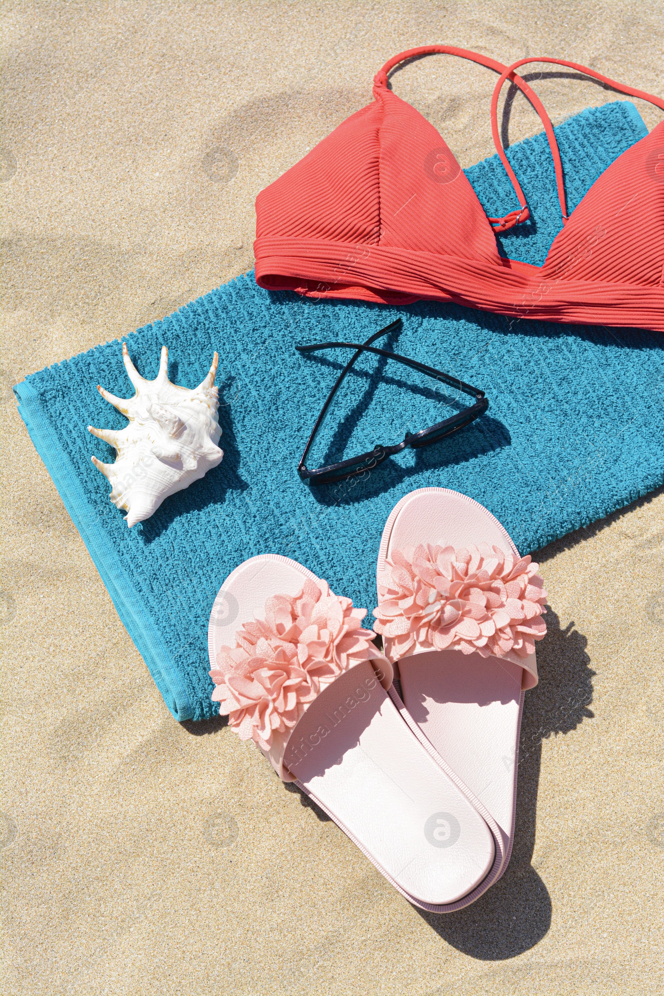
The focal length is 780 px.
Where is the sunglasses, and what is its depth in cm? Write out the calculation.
Pixel: (409, 437)
Endpoints: (300, 459), (457, 377)
Span in pixels = sqrt((457 - 300)**2 + (459 - 377)**2) = 177 px
Actual span ~ 11.3 cm
Distance = focal length * actual span / span in pixels = 780 * 11.3 / 177 = 49.8 cm
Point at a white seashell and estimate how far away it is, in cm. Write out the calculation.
Pixel: (159, 438)
Endpoints: (128, 524), (215, 352)
Span in pixels = sqrt((215 - 128)**2 + (524 - 352)**2) = 193 px
Actual span ~ 12.1 cm
Distance = focal length * actual span / span in pixels = 780 * 12.1 / 193 = 48.9 cm
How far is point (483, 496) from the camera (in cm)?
51.2
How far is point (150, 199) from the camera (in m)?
0.56
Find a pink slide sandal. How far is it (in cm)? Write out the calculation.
Pixel: (460, 638)
Endpoints: (433, 488), (499, 877)
Span in pixels = sqrt((499 - 433)**2 + (877 - 488)**2) = 395 px
Actual span ~ 24.8 cm
Distance = focal length * actual span / span in pixels = 780 * 24.8 / 395 = 49.0 cm
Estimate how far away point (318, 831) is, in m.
0.51
